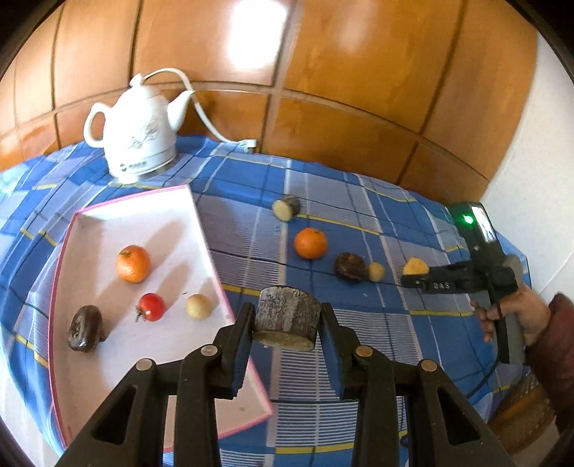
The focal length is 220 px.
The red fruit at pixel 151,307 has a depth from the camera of 164 mm.
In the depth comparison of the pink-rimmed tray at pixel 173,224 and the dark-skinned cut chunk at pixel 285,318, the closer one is the dark-skinned cut chunk.
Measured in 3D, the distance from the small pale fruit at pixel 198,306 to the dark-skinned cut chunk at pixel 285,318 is 112 mm.
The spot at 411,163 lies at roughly 512 mm from the camera.
